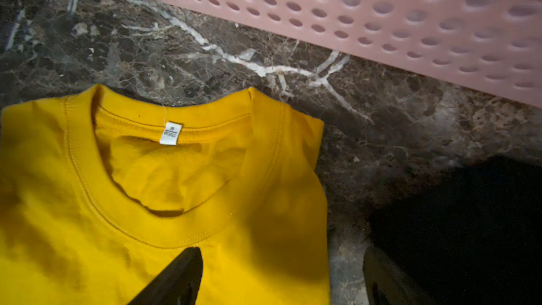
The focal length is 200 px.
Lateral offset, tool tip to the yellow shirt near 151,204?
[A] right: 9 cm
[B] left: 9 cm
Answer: B
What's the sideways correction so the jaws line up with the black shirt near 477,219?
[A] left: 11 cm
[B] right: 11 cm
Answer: B
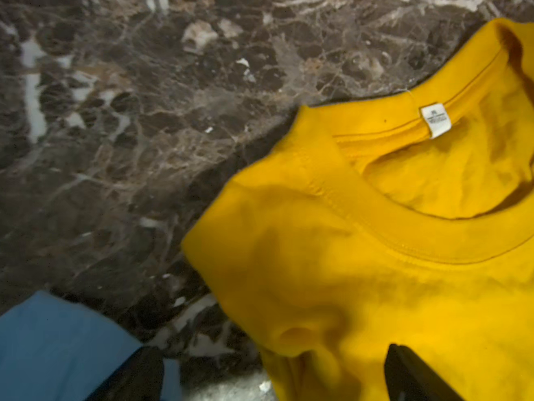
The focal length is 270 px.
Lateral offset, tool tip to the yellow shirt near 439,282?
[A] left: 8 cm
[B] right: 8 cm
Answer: B
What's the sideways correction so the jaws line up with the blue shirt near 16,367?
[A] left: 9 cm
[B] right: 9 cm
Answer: A
